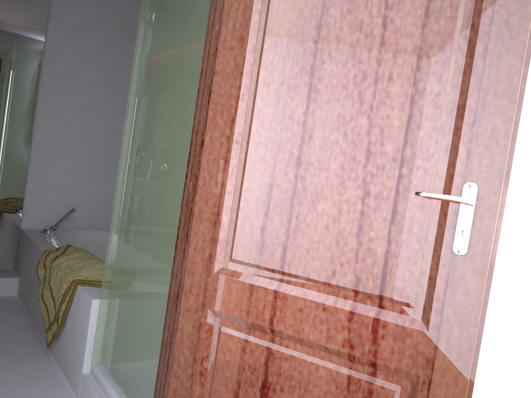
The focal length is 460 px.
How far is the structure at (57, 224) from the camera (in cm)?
337.8
